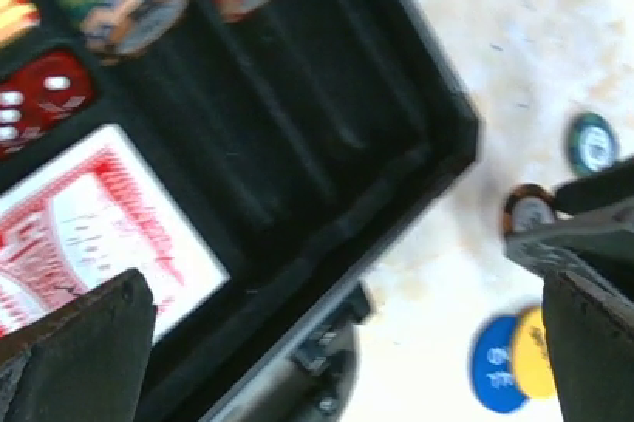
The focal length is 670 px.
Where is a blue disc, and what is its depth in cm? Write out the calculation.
Pixel: (497, 390)
Edges: (490, 323), (503, 413)
Apparent span = √((503 − 490)² + (413 − 323)²) = 91 px
Physical span ≈ 4.6 cm
Distance from the camera = focal length × physical span / apparent span = 670 × 4.6 / 91 = 33.9 cm
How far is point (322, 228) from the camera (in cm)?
24.0
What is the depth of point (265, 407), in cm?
25.3
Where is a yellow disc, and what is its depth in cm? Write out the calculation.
Pixel: (529, 351)
Edges: (521, 315), (537, 397)
Apparent span = √((537 − 521)² + (397 − 315)²) = 84 px
Physical span ≈ 4.4 cm
Distance from the camera = focal length × physical span / apparent span = 670 × 4.4 / 84 = 35.1 cm
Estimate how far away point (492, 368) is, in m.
0.332
